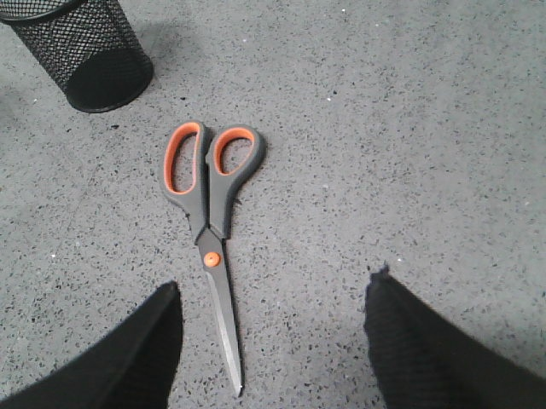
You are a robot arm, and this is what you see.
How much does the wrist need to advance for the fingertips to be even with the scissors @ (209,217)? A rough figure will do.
Approx. 16 cm.
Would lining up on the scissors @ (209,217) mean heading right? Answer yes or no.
No.
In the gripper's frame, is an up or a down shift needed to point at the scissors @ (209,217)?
Down.
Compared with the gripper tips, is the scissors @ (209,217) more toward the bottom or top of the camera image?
Top.
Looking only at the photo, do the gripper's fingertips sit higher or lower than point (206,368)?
Higher.
